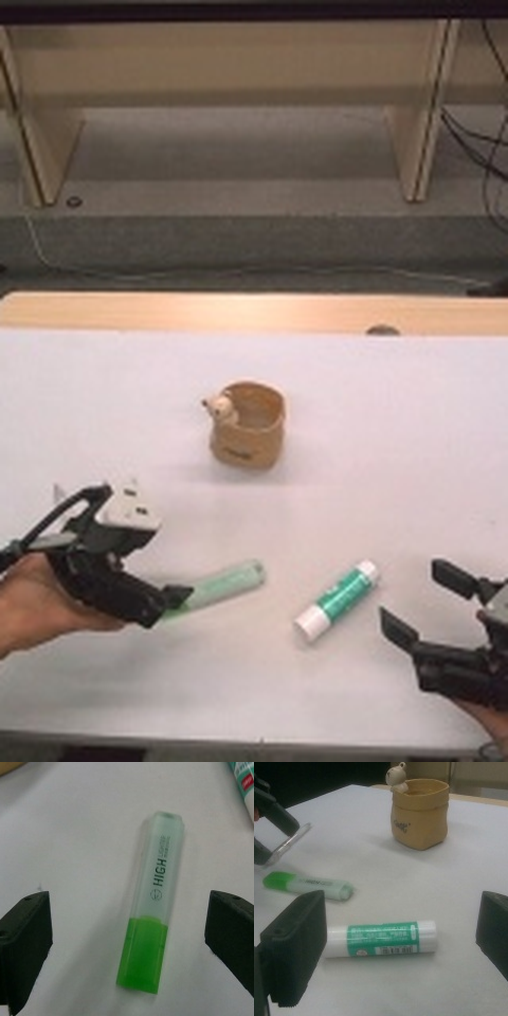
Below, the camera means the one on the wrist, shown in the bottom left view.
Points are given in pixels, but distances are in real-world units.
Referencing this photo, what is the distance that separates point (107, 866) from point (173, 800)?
0.08m

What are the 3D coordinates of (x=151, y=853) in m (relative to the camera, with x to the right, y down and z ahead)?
(0.016, -0.023, 0.153)

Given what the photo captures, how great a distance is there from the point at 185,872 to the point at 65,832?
9.3 cm

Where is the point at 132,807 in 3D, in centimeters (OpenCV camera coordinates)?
(0.4, -6.5, 18.1)

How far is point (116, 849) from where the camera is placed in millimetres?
167

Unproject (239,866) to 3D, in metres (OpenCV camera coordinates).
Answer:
(0.081, -0.016, 0.171)

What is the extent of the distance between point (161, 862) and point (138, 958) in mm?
61

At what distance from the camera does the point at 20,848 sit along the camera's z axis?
0.16 metres

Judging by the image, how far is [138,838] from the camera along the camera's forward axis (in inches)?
6.76

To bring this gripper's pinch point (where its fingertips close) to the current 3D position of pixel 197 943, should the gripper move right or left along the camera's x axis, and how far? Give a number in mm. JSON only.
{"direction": "right", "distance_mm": 42}

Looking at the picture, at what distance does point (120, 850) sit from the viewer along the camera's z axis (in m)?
0.17

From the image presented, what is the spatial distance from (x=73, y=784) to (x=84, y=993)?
15.6cm

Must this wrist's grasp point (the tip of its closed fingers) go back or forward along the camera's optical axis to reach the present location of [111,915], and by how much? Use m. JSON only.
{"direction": "forward", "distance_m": 0.037}

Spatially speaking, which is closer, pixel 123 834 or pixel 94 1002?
pixel 94 1002

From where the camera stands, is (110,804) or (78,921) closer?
(78,921)

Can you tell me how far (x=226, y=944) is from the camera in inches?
3.58

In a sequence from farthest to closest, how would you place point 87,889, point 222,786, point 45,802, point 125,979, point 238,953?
point 222,786
point 45,802
point 87,889
point 125,979
point 238,953

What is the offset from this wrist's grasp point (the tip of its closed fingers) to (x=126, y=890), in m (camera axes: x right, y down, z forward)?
(-0.003, -0.005, 0.044)

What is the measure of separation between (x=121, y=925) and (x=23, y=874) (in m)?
0.08

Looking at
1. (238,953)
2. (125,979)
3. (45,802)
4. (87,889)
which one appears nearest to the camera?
(238,953)

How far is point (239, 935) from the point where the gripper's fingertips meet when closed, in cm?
4.9

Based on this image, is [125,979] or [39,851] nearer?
[125,979]

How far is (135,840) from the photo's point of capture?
0.17 m

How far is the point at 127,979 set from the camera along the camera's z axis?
0.13 m

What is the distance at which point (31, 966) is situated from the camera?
7.5 centimetres

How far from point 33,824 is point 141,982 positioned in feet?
0.44

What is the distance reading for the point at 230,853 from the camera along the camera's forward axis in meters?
0.17
